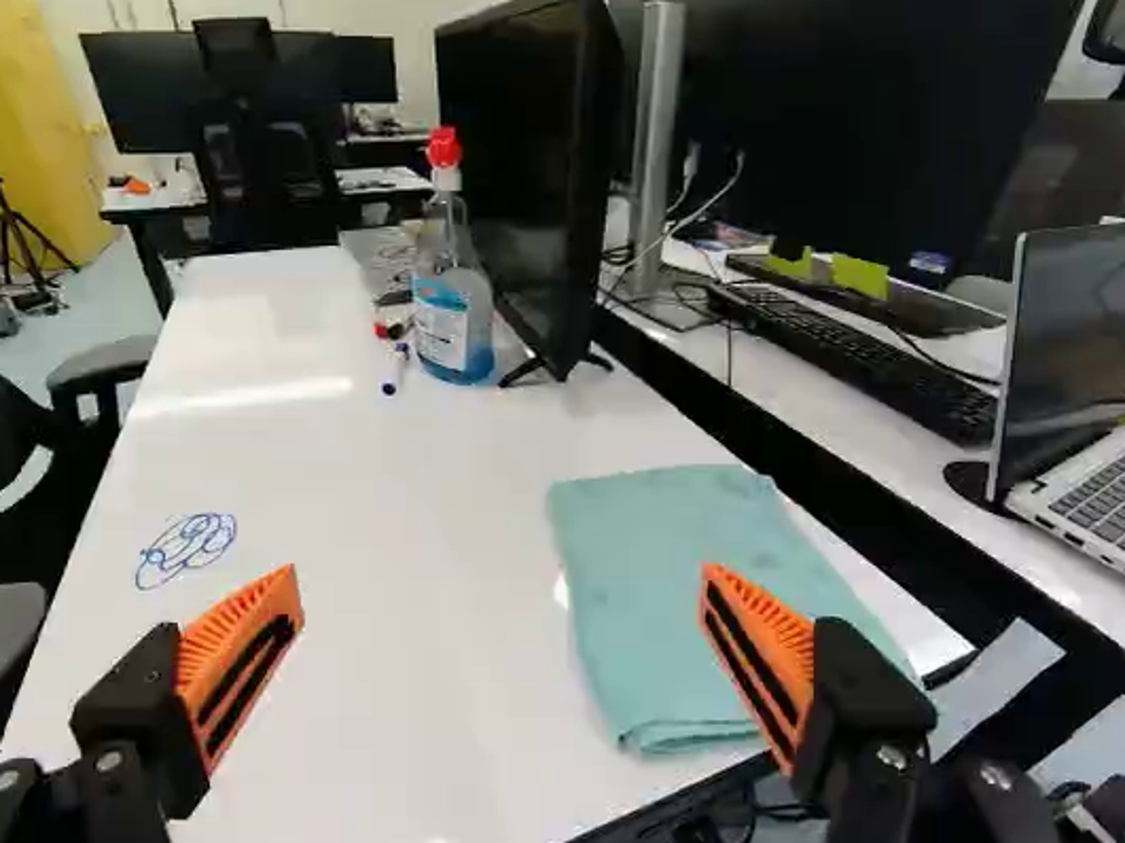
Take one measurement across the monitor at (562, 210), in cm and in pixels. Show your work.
Real span ~ 31.6 cm
Edges: (511, 4), (590, 322)
Span in the image = sqrt((590 - 511)**2 + (322 - 4)**2) = 328 px
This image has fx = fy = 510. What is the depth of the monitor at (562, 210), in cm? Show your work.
Distance = focal length * real span / span in the image = 510 * 31.6 / 328 = 49.1 cm
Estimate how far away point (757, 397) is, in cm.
60.0
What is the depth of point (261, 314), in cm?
82.1
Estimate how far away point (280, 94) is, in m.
1.19
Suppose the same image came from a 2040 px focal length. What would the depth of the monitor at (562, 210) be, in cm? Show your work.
Distance = focal length * real span / span in the image = 2040 * 31.6 / 328 = 196.5 cm
